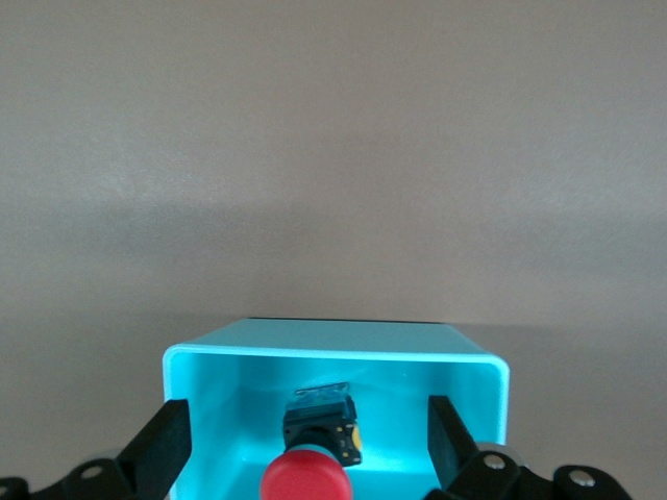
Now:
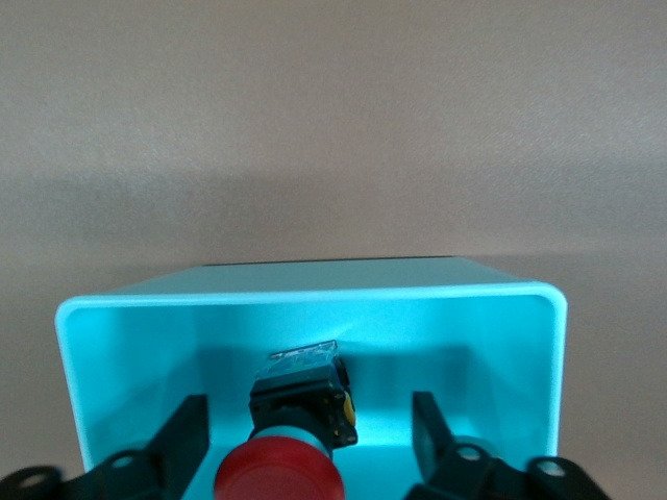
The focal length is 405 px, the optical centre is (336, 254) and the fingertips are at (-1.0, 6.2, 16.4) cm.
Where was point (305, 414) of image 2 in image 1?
[324, 438]
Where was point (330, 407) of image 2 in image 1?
[342, 434]
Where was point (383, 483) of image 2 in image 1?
[378, 499]
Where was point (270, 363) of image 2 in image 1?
[296, 397]
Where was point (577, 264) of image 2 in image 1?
[536, 335]
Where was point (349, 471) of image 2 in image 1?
[354, 486]
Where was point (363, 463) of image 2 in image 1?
[362, 482]
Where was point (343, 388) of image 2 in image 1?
[352, 420]
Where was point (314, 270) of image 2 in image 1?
[335, 329]
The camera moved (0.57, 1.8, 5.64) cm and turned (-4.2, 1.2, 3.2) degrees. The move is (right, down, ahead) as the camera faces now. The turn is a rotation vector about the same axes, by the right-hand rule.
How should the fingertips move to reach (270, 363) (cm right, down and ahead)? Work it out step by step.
Match in image 1: (296, 397)
Lens distortion: small
With the camera's turn undone = (296, 397) rotated by (4.2, -1.2, -3.2) degrees = (296, 367)
Parallax in x = 296 - 270 = 26 px
Pixels from centre = 296 - 336 = -40 px
Depth = (focal length * move right - pixels from centre * move ahead) / parallax = (405 * 0.57 - (-40) * 5.64) / 26 = (230.85 - (-225.6)) / 26 = 456.45 / 26 = 17.6 cm
Right of the camera = (x - centre x) * depth / focal length = (270 - 336) * 17.6 / 405 = -2.9 cm
Down from the camera = (y - centre y) * depth / focal length = (363 - 254) * 17.6 / 405 = 4.7 cm
Offset = (right, down, depth) - fingertips = (-2.9, 4.7, 17.6) - (-1.0, 6.2, 16.4) = (-1.9, -1.5, 1.2) cm
Between the fingers? maybe
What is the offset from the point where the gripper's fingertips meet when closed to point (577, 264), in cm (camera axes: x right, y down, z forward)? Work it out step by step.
Match in image 1: (536, 335)
Lens distortion: small
With the camera's turn undone = (536, 335) rotated by (4.2, -1.2, -3.2) degrees = (527, 293)
Parallax in x = 527 - 577 = -50 px
Pixels from centre = 527 - 336 = 191 px
Depth = (focal length * move right - pixels from centre * move ahead) / parallax = (405 * 0.57 - 191 * 5.64) / (-50) = (230.85 - 1077.24) / (-50) = -846.39 / (-50) = 16.9 cm
Right of the camera = (x - centre x) * depth / focal length = (577 - 336) * 16.9 / 405 = 10.1 cm
Down from the camera = (y - centre y) * depth / focal length = (264 - 254) * 16.9 / 405 = 0.4 cm
Offset = (right, down, depth) - fingertips = (10.1, 0.4, 16.9) - (-1.0, 6.2, 16.4) = (11.1, -5.8, 0.5) cm
Between the fingers? no
